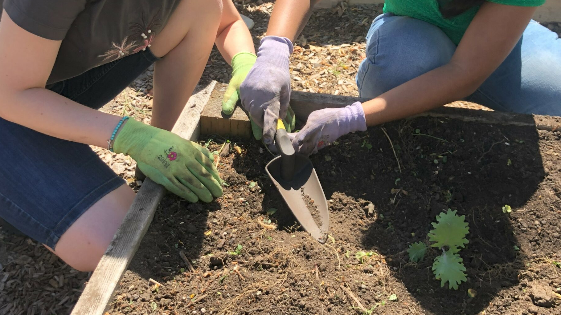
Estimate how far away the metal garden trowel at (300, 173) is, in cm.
179.7
